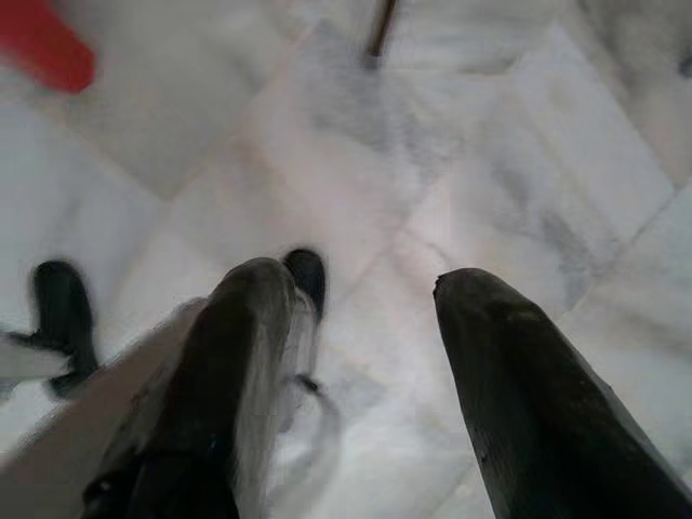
Prompt: Judge whether the spot at pixel (77, 298) lies more than 20 centimeters away from the camera.
Response: Yes

Prompt: What is the direct line distance between the spot at pixel (426, 265) and the spot at pixel (92, 53), in cm? Leave out the unit.
Response: 54.7

Prompt: In this picture, how far from the camera is the spot at pixel (329, 251), in cm? Leave out the unit.
Response: 63.6

Prompt: What distance is the spot at pixel (66, 105) from the camera at, in cm? Leave out the unit.
Response: 59.9

